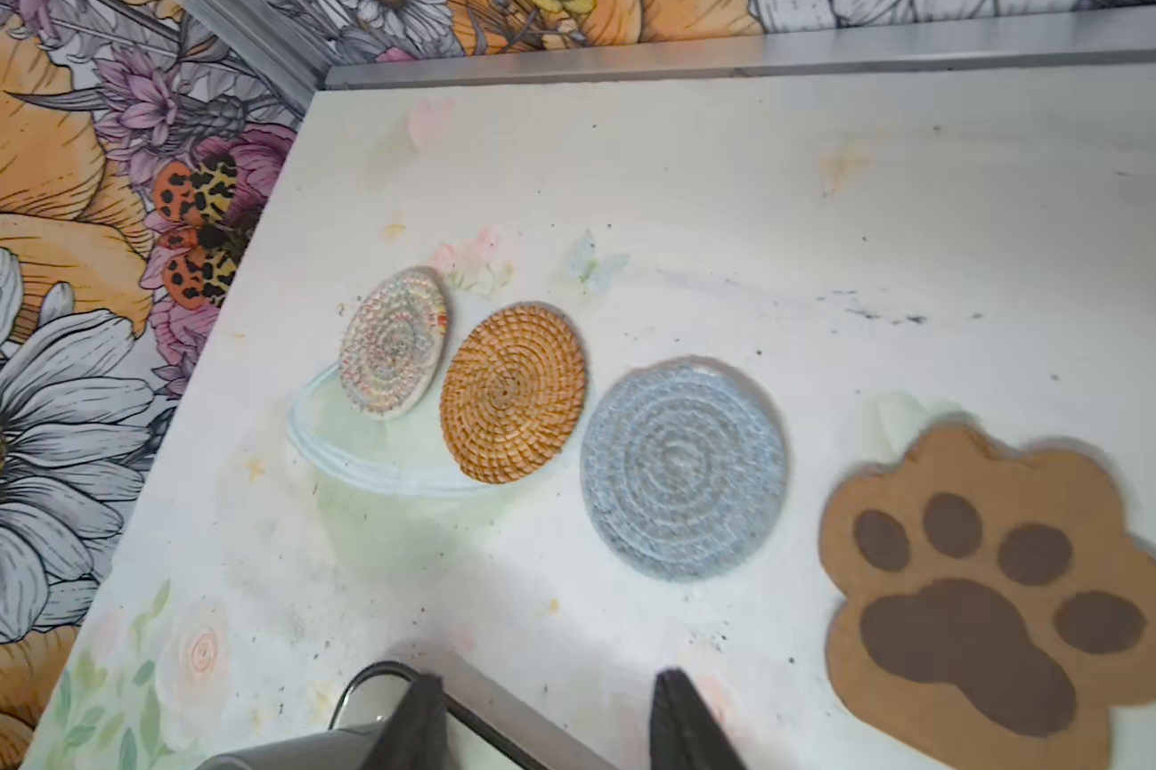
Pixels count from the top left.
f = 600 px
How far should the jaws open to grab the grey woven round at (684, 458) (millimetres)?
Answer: 105 millimetres
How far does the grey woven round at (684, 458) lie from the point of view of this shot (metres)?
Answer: 0.306 metres
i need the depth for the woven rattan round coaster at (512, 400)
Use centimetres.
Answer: 37.4 centimetres
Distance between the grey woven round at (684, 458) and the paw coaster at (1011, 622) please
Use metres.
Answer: 0.140 metres
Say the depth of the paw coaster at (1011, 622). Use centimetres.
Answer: 22.5 centimetres
